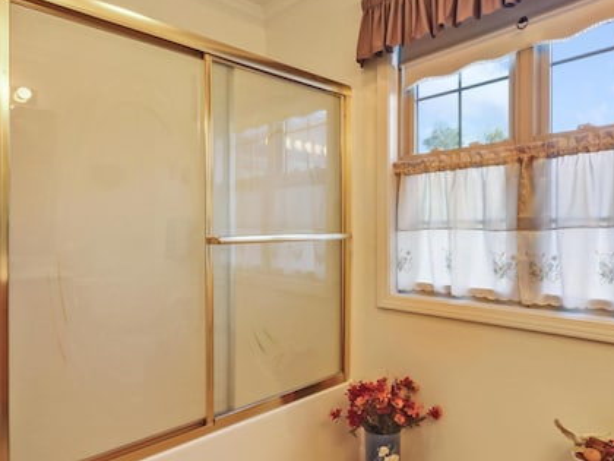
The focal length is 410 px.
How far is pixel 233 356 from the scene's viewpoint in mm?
1820

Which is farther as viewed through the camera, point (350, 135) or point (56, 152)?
point (350, 135)

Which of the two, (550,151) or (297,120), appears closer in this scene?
(550,151)

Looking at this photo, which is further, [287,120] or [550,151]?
[287,120]

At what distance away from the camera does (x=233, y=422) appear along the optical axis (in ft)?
5.52

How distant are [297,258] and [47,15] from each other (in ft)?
4.29

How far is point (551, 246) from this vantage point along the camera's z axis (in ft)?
4.96

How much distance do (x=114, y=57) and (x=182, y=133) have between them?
33 cm

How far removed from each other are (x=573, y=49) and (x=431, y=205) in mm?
799

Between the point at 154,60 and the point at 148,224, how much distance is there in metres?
0.60

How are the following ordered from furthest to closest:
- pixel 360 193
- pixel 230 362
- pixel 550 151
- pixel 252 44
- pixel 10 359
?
pixel 252 44 > pixel 360 193 > pixel 230 362 > pixel 550 151 > pixel 10 359

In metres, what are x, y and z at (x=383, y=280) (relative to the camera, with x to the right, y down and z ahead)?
(0.38, 0.24, 2.01)

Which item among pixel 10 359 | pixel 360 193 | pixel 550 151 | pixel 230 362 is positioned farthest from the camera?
pixel 360 193

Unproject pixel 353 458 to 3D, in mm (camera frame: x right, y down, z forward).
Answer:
(240, 1167, 2086)

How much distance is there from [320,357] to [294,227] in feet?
2.23

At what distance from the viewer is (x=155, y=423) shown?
1.54 m

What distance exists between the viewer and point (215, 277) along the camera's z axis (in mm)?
1742

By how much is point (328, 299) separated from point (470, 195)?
2.87ft

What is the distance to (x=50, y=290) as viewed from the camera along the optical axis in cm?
134

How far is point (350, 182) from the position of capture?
2159mm

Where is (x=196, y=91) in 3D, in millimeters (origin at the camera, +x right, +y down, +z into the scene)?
(-429, -546, 1658)

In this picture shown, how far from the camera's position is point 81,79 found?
140cm

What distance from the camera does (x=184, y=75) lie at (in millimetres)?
1631
